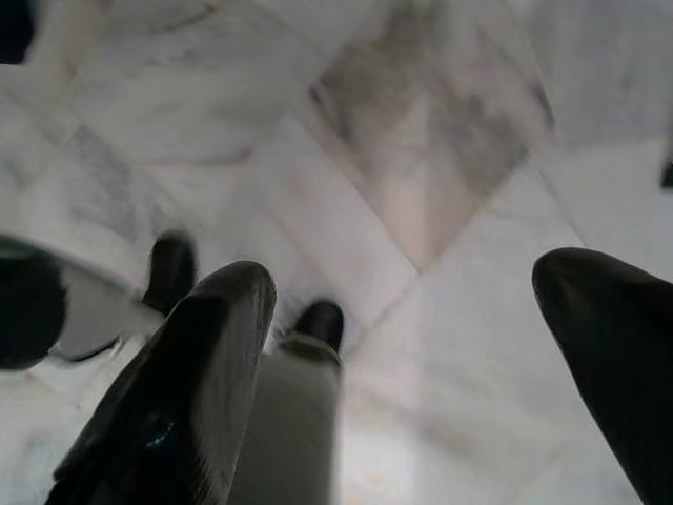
Estimate depth: the point at (616,453). Use cm. Number only. -> 7.8
Is the point at (121,376) more in the foreground than the point at (446,473)? -> yes
Determine whether the point at (406,37) is positioned at a distance of less than 100cm from the camera. -> yes
How far apart are the point at (121,376) and the point at (616,453) in real space, point to point? Use cm. Number only. -> 8.7
How far does the point at (428,196) sit from the point at (144,181)? Use cm. Number only. -> 42.3
